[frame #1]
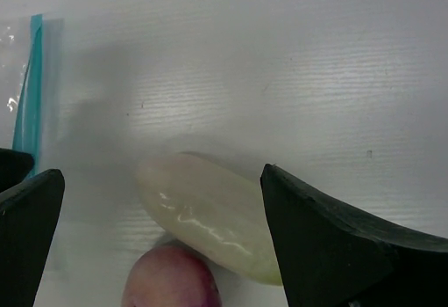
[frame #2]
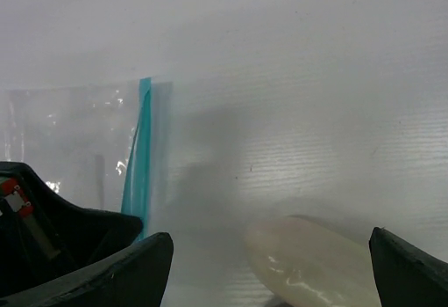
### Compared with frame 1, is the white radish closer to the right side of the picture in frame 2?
Yes

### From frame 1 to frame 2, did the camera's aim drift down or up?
Up

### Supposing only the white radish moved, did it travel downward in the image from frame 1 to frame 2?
Yes

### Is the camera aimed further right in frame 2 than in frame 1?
No

